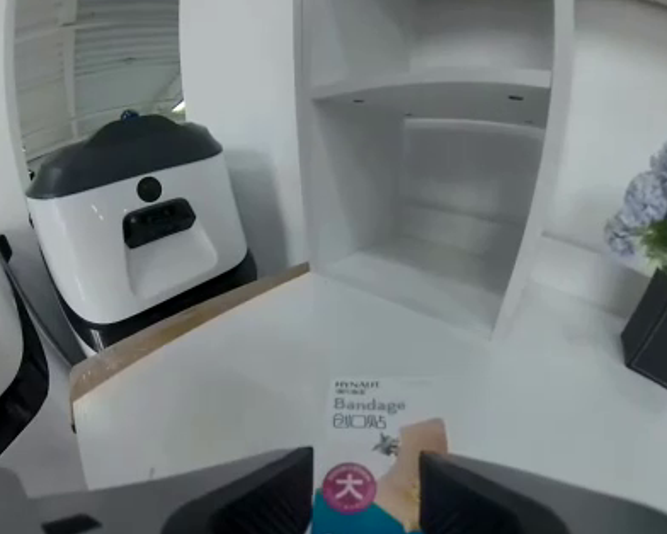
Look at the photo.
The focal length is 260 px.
- Give me the depth of pixel column 531, row 334.
Options: 238 millimeters | 113 millimeters
- 238 millimeters
- how far past the small bandage box @ column 366, row 422 is pixel column 516, row 320, depth-wise
Options: 102 millimeters | 188 millimeters
- 102 millimeters
- nearer the camera? pixel column 269, row 330 or pixel column 501, row 133
Options: pixel column 269, row 330 | pixel column 501, row 133
- pixel column 269, row 330
- How far away does pixel column 191, row 228 sit from the point where this was shot?
Options: 622 millimeters | 164 millimeters | 84 millimeters | 319 millimeters
- 622 millimeters
- camera to pixel column 412, row 118 distance pls
Options: 455 millimeters | 109 millimeters | 930 millimeters | 222 millimeters
- 455 millimeters
- Pixel column 439, row 179: less than 800 millimeters from camera?
Options: No | Yes
- Yes
